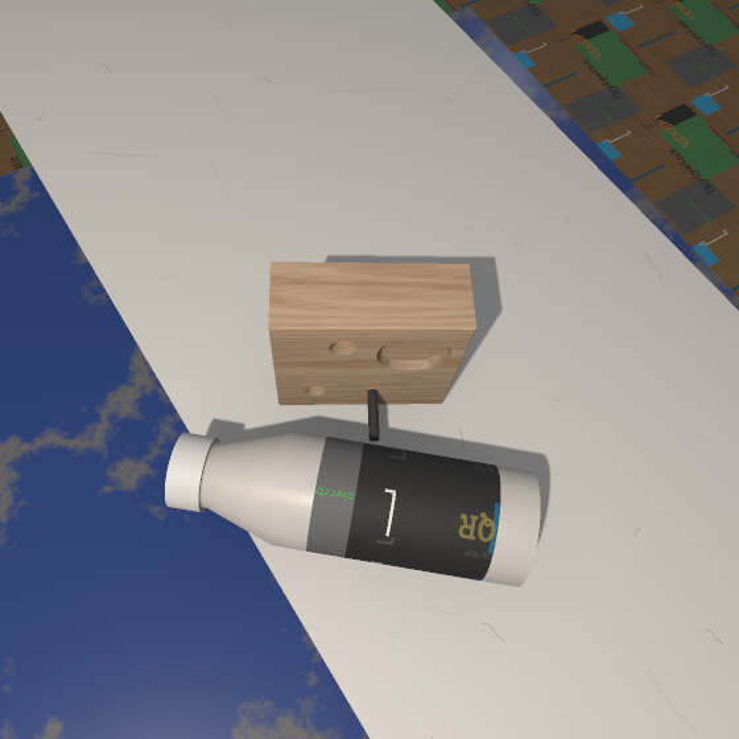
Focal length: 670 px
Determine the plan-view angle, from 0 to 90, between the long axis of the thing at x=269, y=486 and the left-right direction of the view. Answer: Roughly 9°
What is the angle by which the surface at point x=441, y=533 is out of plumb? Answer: Roughly 58°
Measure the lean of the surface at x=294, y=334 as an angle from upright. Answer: Roughly 2°
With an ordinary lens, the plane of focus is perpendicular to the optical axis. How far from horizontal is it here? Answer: Roughly 25°
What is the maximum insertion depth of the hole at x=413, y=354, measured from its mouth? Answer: Roughly 0.2 inches
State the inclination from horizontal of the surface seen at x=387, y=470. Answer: Roughly 19°
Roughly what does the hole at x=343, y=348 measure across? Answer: Roughly 0.4 inches
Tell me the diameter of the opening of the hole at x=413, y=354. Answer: Roughly 1.2 inches
